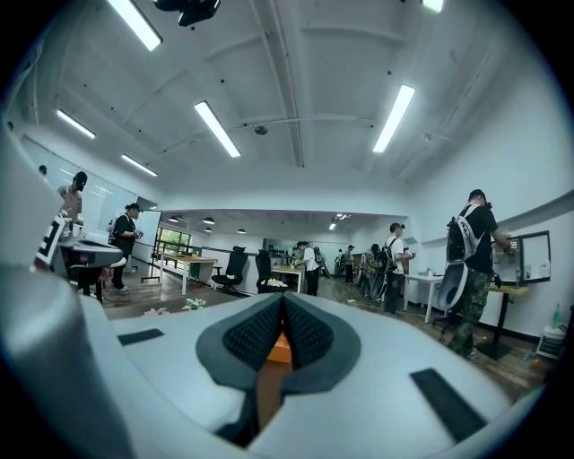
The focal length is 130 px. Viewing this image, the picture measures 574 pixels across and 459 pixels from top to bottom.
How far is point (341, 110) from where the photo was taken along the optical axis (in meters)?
1.79

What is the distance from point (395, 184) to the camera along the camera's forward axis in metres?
2.79

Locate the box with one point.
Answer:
(280, 345)

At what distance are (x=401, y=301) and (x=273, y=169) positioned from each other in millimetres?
4874

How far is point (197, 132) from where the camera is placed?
2523mm

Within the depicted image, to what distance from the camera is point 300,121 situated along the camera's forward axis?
6.863 ft

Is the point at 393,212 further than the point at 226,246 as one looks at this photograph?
No

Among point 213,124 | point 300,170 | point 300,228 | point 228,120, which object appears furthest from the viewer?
point 300,228

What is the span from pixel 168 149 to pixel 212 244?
4.21m

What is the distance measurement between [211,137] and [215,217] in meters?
3.99

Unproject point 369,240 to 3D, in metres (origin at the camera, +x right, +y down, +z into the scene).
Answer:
(3.293, 0.564, 4.857)

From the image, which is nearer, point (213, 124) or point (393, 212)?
point (213, 124)

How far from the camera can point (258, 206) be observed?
3336 millimetres

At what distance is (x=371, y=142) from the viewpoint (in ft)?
7.41

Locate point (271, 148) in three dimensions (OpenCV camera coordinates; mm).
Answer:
(-350, -1901, 3024)

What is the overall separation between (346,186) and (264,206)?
6.801 feet

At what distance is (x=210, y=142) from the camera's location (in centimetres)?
285.4

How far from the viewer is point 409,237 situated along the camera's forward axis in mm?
2573
